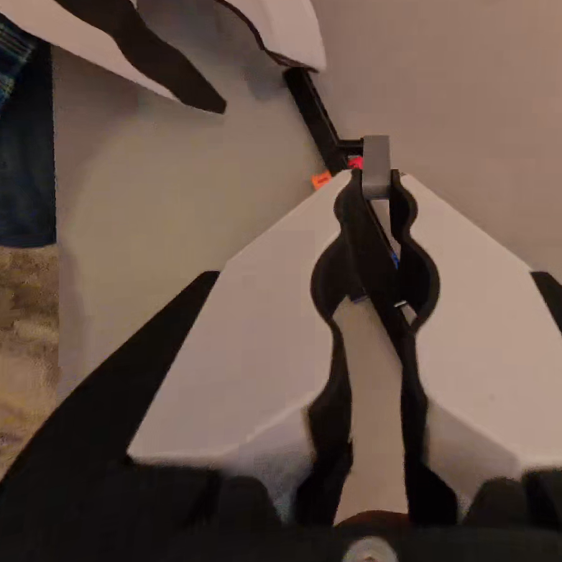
[INFO] depth of point x=444, y=174: 18.0 cm
[INFO] depth reading for point x=546, y=161: 16.5 cm
[INFO] measured depth of point x=391, y=40: 17.2 cm
[INFO] point x=543, y=163 depth: 16.5 cm
[INFO] distance point x=391, y=40 to point x=482, y=457: 15.6 cm
[INFO] straight-line distance point x=546, y=161 to point x=529, y=296: 10.8 cm
[INFO] point x=67, y=468 observed depth: 7.1 cm
[INFO] true distance point x=444, y=174 to point x=67, y=468: 15.5 cm
